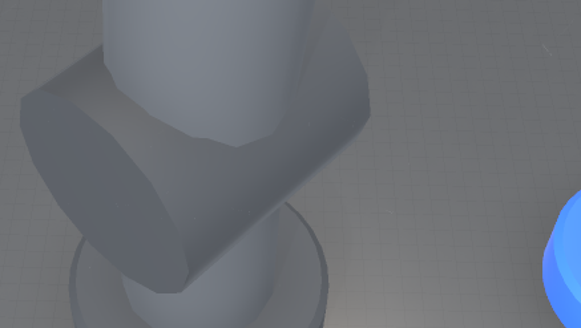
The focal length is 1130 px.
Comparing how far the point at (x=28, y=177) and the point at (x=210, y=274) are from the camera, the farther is the point at (x=28, y=177).
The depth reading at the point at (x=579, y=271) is 60cm.
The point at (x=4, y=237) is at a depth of 63cm.
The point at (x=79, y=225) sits 50cm from the camera.
